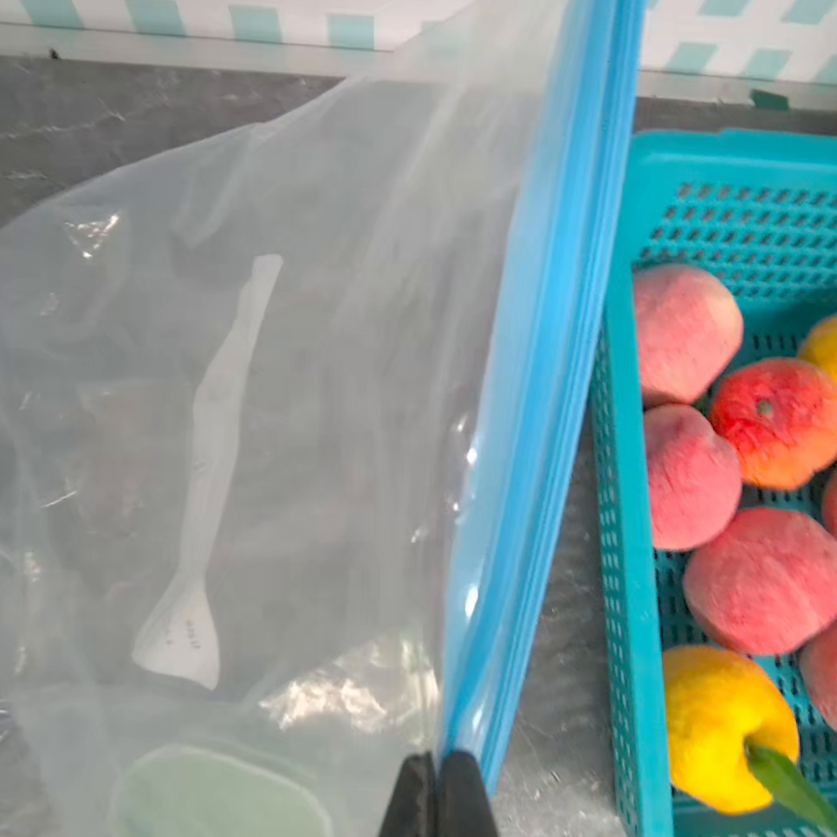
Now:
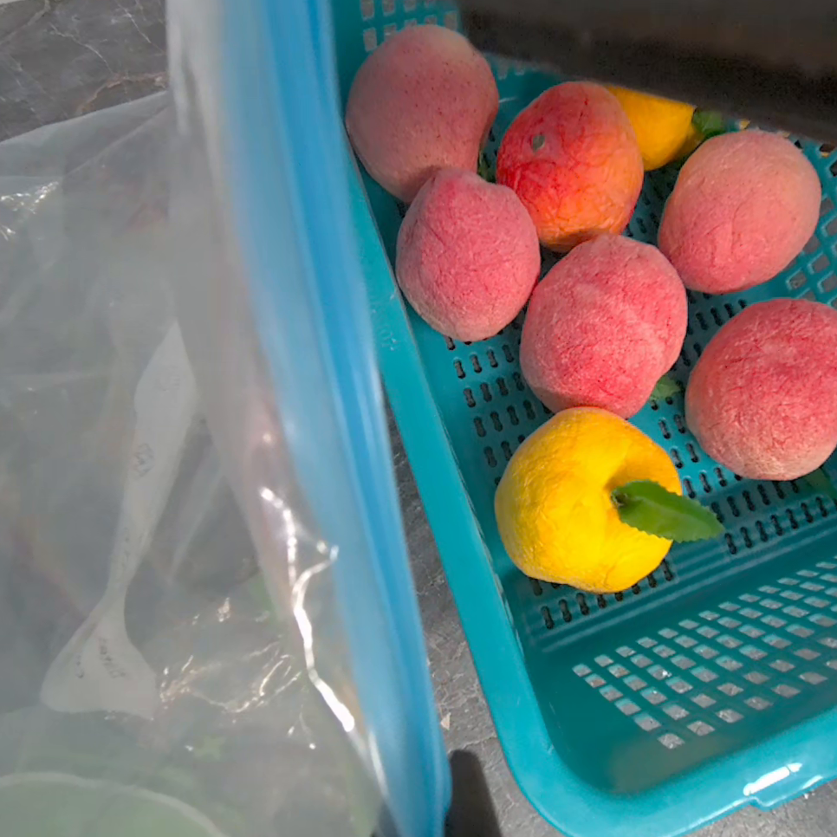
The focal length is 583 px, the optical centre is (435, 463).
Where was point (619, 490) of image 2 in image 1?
[754, 746]
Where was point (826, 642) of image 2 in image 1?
out of view
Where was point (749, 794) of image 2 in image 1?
out of view
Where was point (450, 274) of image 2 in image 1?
[666, 510]
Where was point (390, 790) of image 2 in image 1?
moved
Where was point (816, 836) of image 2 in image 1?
out of view
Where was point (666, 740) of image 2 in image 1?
out of view
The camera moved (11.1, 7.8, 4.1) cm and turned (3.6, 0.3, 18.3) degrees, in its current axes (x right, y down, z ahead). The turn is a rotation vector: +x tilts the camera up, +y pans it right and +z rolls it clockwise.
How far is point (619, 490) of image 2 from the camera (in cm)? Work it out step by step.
In image 1: (754, 746)
Lens distortion: small, but non-square pixels can throw off triangulation
Estimated depth ≈ 22.4 cm
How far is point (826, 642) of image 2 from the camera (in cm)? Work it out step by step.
In image 1: out of view, so can't triangulate
Estimated depth ≈ 20.9 cm
